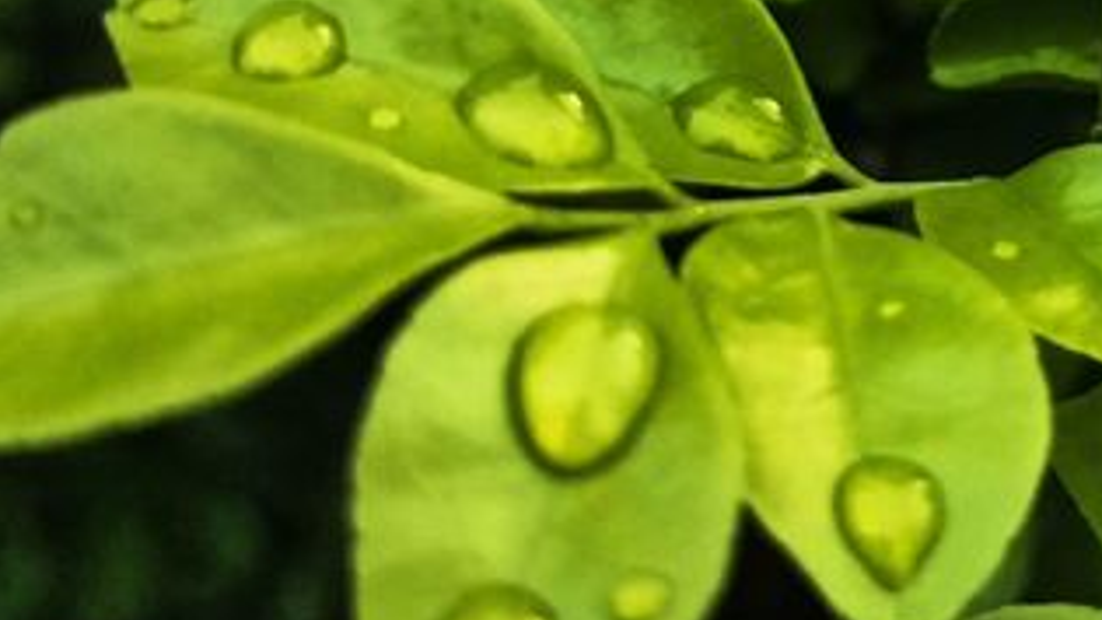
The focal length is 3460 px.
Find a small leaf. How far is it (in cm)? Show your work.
Position in the image: (876, 411)
Edge pixels: (785, 218), (967, 600)
Apparent size = √((967 − 785)² + (600 − 218)²) = 423 px
Physical size ≈ 1.2 cm
Distance = focal length × physical size ÷ apparent size = 3460 × 1.2 ÷ 423 = 9.8 cm
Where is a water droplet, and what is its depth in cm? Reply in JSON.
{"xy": [582, 383], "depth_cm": 9.5}
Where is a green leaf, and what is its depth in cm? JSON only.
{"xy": [376, 43], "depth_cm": 10.3}
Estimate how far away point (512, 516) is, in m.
0.093
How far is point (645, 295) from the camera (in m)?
0.099
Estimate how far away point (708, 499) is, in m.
0.095
